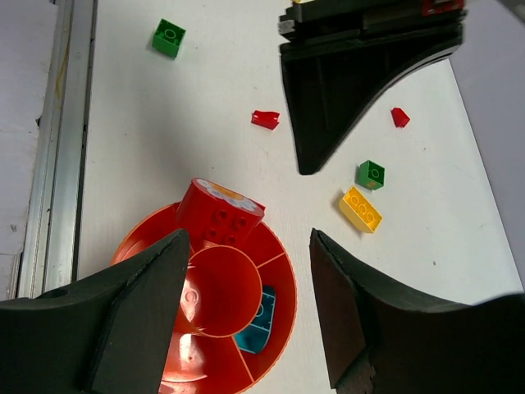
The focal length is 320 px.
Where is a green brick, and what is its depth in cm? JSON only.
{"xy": [168, 36], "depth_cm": 38.8}
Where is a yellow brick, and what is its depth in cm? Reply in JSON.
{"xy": [354, 205], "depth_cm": 43.1}
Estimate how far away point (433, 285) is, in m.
0.477
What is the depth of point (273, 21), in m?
0.508
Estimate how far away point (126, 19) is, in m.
0.395
